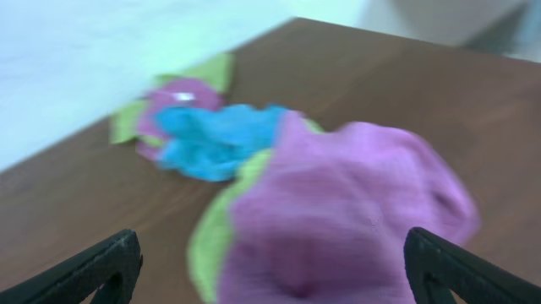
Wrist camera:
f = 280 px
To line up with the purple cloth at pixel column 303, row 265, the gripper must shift right.
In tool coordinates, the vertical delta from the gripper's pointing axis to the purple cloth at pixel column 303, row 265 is 3.6in down.
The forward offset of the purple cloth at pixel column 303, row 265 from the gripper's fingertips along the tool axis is 3.1in.
